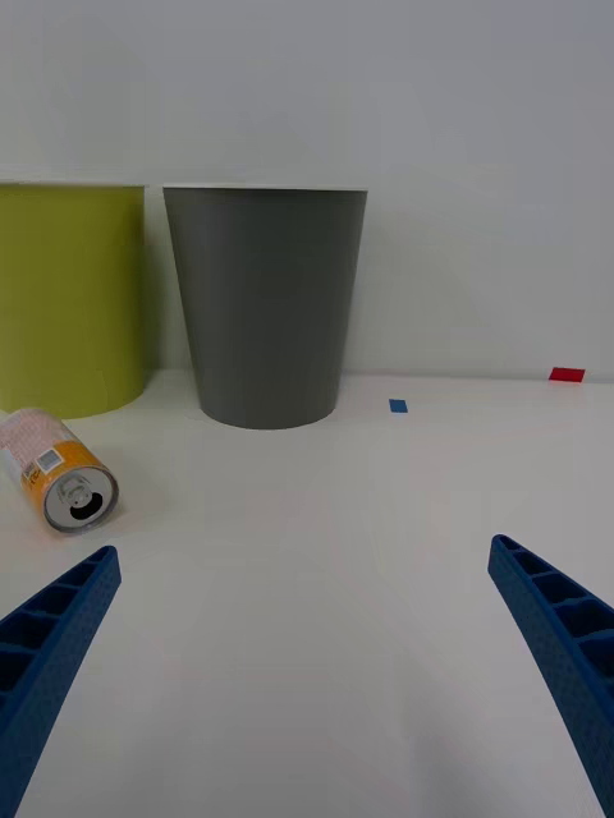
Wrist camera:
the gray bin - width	16.4 centimetres
